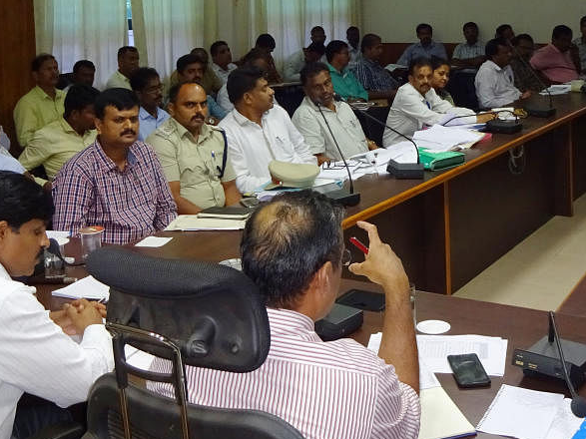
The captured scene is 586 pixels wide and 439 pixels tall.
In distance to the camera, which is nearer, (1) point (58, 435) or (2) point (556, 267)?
(1) point (58, 435)

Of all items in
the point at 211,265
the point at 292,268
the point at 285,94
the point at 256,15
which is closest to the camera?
the point at 211,265

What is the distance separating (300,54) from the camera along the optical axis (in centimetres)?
945

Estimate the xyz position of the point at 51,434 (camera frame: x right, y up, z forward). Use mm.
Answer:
(-465, -415, 1911)

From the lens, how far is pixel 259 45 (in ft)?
28.4

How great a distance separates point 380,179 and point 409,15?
22.7 feet

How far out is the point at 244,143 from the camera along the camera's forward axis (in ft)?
14.6

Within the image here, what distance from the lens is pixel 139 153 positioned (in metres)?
3.64

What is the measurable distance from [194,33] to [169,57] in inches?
16.8

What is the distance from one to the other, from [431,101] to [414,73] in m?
0.26

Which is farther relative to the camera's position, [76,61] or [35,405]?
[76,61]

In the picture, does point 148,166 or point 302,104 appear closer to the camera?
point 148,166

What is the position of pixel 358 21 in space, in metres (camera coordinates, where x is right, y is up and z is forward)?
(0.74, 2.22, 10.84)

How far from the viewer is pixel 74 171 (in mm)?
3410

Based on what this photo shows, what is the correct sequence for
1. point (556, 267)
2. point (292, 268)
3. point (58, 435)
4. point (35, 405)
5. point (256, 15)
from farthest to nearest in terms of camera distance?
point (256, 15), point (556, 267), point (35, 405), point (58, 435), point (292, 268)

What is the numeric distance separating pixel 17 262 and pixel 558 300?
300cm

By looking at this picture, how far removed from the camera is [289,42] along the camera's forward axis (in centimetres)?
951

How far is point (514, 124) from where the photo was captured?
5.21 m

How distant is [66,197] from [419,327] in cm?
161

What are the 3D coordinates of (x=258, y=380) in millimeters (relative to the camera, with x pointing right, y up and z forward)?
(-49, -229, 1391)

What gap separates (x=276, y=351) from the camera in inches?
55.1

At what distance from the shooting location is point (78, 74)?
265 inches

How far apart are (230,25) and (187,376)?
25.5 ft
